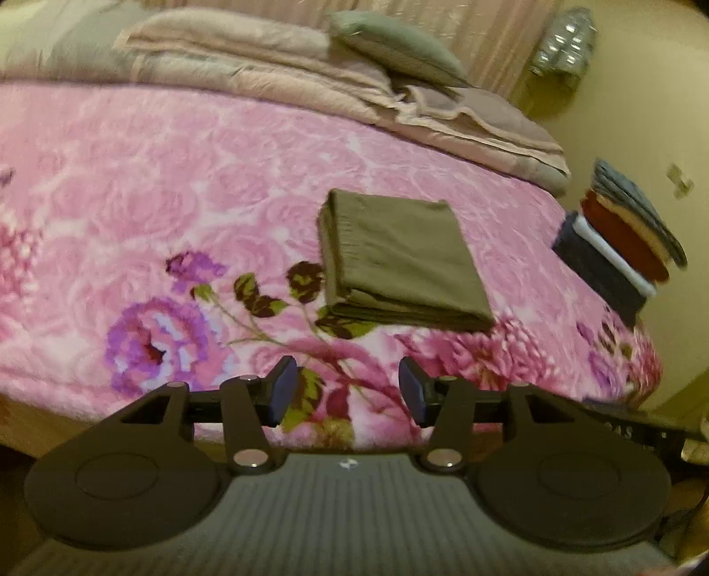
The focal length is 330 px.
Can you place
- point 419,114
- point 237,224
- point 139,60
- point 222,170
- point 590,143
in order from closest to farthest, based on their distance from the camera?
point 237,224 < point 222,170 < point 139,60 < point 419,114 < point 590,143

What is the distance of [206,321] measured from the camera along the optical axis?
0.273 m

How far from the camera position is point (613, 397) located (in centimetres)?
39.6

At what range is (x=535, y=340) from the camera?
16.51 inches

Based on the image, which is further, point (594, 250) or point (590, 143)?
point (590, 143)

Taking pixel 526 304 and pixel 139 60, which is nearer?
pixel 526 304

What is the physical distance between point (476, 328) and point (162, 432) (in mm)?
378

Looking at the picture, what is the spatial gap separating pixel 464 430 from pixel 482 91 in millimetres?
1363

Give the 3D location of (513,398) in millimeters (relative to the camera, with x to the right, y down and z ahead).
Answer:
(47, 32, 81)

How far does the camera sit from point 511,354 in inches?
14.98

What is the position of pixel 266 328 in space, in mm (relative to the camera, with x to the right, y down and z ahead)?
(-73, 39, 290)

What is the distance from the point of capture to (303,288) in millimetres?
342

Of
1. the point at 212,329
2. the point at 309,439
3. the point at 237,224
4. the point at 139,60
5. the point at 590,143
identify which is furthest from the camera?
the point at 590,143

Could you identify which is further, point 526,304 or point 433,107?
point 433,107

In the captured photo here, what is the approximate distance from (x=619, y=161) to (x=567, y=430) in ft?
7.154

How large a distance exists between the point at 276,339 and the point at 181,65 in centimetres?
71.4

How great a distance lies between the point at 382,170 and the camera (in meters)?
0.623

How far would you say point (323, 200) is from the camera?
474mm

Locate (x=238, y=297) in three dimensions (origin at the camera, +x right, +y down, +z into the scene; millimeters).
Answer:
(-104, 11, 303)

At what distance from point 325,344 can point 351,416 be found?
0.236 ft

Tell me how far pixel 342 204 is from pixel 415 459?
1.132ft

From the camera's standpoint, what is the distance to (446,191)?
2.199 feet

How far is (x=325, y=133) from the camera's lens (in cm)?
66.6
